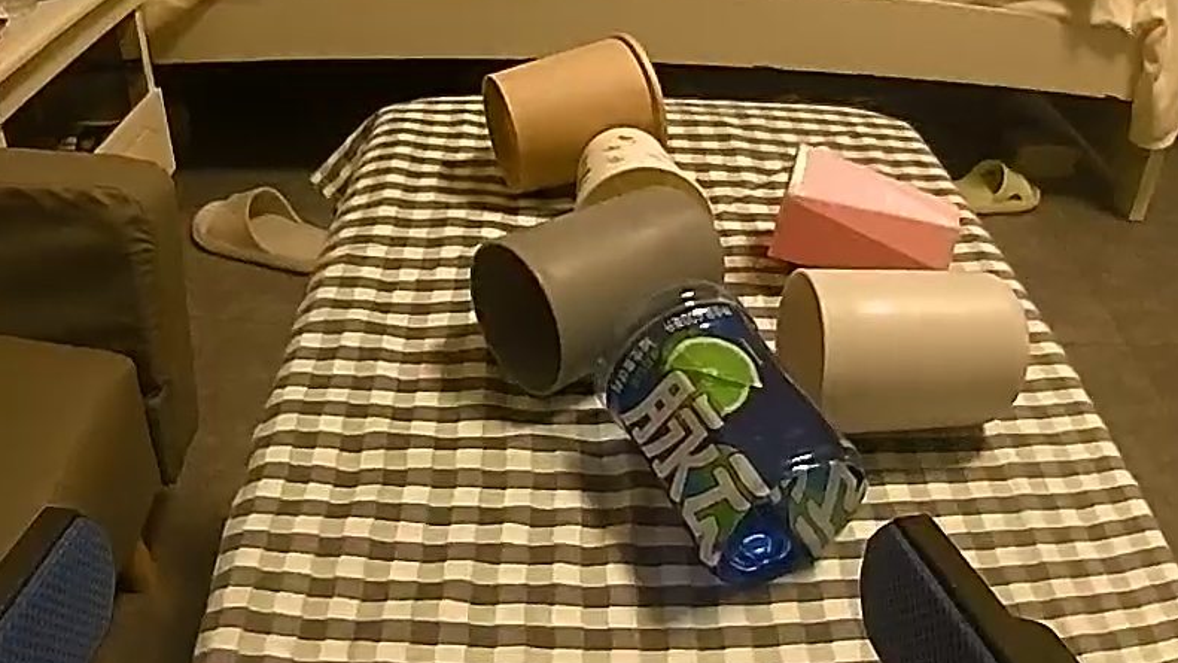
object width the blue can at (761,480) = 5.8cm.
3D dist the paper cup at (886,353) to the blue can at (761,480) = 9.7cm.
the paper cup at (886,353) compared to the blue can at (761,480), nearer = The blue can.
